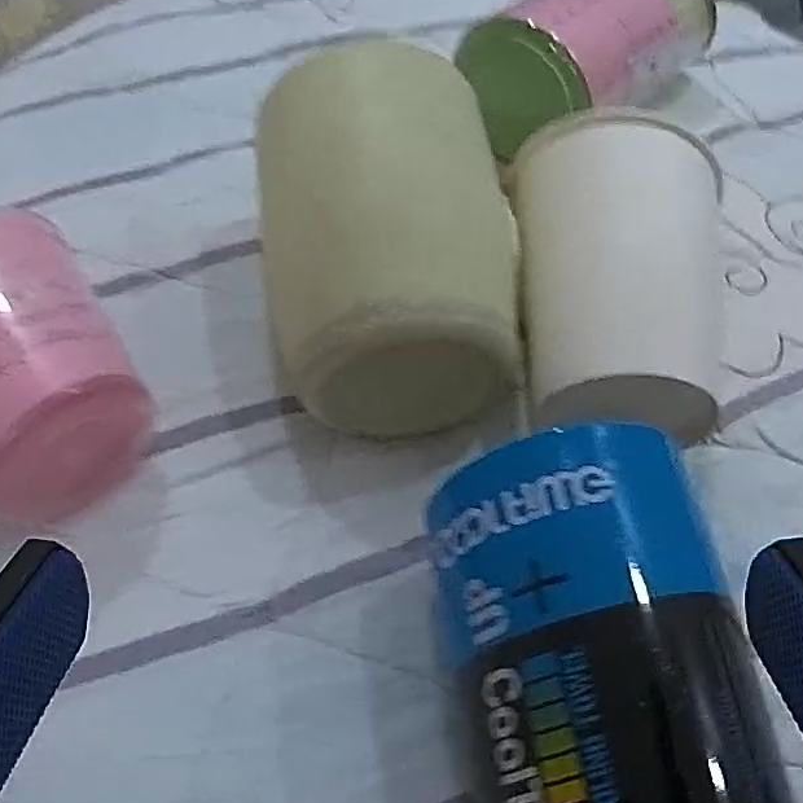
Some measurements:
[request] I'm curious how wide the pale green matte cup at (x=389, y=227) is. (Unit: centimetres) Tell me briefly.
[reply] Looks like 7.1 cm.
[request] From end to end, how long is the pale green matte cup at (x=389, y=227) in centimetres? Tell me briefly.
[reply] Roughly 11.9 cm at its longest.
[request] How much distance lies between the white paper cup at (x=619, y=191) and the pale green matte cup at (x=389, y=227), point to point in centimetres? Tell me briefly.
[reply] Looks like 6.8 cm.
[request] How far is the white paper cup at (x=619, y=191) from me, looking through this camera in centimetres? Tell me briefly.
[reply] Maybe 21.9 cm.
